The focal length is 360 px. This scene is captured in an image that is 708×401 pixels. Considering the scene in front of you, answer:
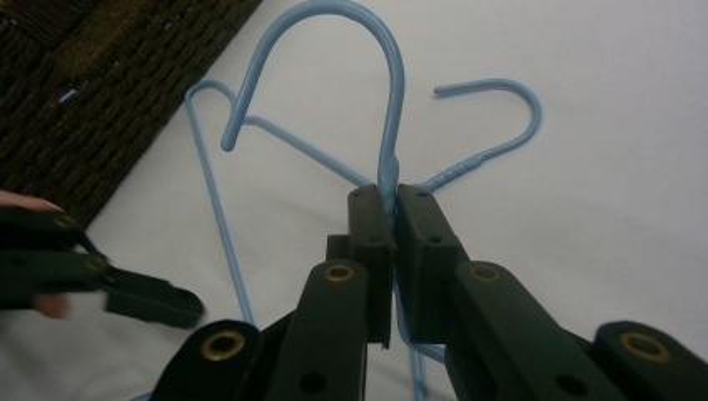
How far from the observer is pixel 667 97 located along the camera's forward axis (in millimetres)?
179

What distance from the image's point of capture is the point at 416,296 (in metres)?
0.076

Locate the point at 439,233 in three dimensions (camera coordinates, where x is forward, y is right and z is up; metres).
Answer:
(0.078, 0.019, -0.007)

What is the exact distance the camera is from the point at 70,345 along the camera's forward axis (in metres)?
0.233

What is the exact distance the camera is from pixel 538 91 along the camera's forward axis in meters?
0.203

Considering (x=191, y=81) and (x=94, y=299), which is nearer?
(x=94, y=299)

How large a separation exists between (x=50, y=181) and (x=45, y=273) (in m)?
0.152

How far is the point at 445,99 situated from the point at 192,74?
214 millimetres

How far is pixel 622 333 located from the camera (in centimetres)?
5.6

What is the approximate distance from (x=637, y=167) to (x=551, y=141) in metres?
0.039

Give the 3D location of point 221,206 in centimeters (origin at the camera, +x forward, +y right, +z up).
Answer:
(24.3, -8.8, -0.4)

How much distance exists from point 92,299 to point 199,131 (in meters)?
0.140

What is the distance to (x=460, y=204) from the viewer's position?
0.190 metres

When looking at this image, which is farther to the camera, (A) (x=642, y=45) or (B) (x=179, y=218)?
(B) (x=179, y=218)

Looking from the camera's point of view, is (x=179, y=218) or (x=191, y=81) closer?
(x=179, y=218)

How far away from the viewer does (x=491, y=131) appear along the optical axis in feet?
0.662

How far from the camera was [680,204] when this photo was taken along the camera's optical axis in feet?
0.515

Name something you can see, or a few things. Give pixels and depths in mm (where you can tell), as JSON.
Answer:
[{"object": "blue hanger", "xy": [396, 92]}, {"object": "white sheet", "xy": [601, 167], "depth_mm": 174}]
